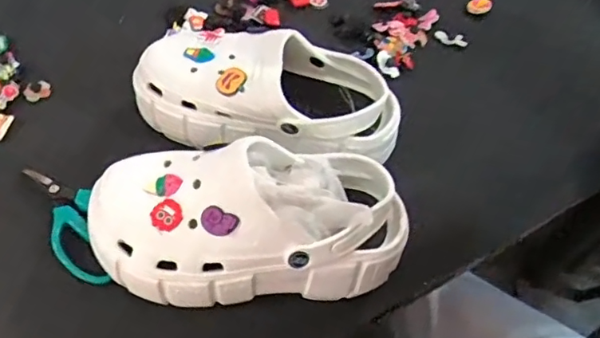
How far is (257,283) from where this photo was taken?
0.422 m

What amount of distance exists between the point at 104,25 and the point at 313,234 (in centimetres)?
40.9

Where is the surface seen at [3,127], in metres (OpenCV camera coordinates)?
(-0.292, -0.040, 0.537)

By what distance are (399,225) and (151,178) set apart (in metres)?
0.196

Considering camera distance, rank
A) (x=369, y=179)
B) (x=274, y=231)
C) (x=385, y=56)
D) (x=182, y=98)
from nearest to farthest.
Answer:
(x=274, y=231), (x=369, y=179), (x=182, y=98), (x=385, y=56)

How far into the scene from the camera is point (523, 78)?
0.680 metres

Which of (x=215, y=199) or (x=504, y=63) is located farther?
(x=504, y=63)

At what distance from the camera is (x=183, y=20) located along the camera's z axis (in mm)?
647

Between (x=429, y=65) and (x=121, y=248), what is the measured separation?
40.0cm

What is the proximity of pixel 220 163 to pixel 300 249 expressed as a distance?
0.283 ft

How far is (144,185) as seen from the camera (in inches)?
16.42

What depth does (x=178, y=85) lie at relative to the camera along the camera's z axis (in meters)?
0.493

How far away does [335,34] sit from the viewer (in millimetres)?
655

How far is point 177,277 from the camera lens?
0.409m

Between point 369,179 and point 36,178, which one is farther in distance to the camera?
point 36,178

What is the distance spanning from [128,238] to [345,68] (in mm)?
246

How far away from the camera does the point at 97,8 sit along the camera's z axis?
658mm

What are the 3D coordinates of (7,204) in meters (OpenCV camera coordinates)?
(-0.262, 0.032, 0.489)

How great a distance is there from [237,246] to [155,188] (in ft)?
0.256

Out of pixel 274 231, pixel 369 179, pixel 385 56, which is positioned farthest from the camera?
pixel 385 56

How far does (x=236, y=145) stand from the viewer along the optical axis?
16.04 inches

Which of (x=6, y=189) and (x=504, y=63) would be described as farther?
(x=504, y=63)

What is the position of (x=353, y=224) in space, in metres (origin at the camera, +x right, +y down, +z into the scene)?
(0.040, 0.041, 0.406)
